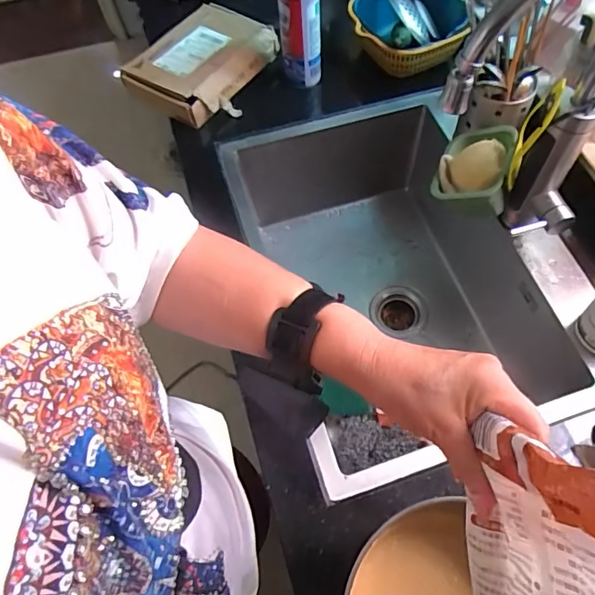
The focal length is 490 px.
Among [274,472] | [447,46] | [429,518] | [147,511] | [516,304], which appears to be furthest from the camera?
[447,46]

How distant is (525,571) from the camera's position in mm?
281

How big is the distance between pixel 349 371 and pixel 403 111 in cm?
65.4

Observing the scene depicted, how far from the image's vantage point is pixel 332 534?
0.54 meters

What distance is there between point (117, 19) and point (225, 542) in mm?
2137

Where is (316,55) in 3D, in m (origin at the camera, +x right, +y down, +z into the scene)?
(0.035, -0.404, 0.834)

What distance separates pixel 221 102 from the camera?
83.9 centimetres

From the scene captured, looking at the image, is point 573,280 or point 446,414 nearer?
point 446,414

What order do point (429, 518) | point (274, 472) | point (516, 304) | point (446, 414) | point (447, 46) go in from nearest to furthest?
point (446, 414) < point (429, 518) < point (274, 472) < point (516, 304) < point (447, 46)

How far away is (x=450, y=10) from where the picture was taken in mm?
843

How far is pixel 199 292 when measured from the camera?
36.6 centimetres

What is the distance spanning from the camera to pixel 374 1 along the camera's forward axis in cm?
83.3

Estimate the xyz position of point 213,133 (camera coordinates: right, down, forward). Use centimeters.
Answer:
(-14.1, -27.8, 85.7)

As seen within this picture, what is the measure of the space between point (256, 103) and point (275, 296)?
0.64m

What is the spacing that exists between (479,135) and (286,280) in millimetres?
493

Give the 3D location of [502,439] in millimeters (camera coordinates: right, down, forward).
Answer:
(116, 80, 267)

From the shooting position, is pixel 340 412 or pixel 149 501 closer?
pixel 149 501

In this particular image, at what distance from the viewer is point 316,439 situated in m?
0.59

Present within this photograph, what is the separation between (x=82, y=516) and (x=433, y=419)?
199mm

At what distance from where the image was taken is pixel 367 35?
0.82m

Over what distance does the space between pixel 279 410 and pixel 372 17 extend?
76.9cm

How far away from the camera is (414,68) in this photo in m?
0.85

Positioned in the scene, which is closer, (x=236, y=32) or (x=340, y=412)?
(x=340, y=412)
